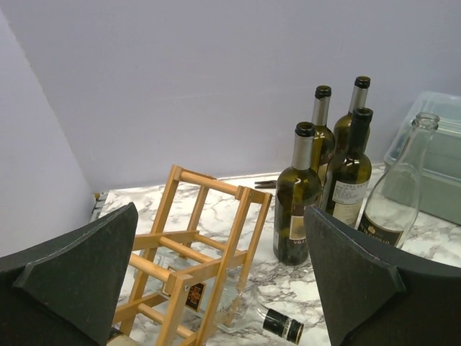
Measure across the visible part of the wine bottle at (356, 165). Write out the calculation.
Actual size ≈ 6.7 cm
Edges: (331, 159), (371, 170)
Apparent size = √((371 - 331)² + (170 - 159)²) = 41 px
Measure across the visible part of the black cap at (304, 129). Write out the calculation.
Actual size ≈ 2.7 cm
Edges: (295, 129), (315, 129)
Apparent size = 315 - 295 = 20 px
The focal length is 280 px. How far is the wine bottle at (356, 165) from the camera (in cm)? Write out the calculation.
Depth = focal length × actual size / apparent size = 280 × 6.7 / 41 = 45.8 cm
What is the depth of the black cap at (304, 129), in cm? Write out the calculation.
Depth = focal length × actual size / apparent size = 280 × 2.7 / 20 = 37.8 cm
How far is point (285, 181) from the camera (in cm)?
45.5
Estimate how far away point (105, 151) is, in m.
0.72
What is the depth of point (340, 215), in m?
0.52
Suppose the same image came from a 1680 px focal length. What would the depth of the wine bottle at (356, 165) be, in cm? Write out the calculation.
Depth = focal length × actual size / apparent size = 1680 × 6.7 / 41 = 274.5 cm
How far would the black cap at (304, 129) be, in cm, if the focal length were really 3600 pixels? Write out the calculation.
Depth = focal length × actual size / apparent size = 3600 × 2.7 / 20 = 486.0 cm
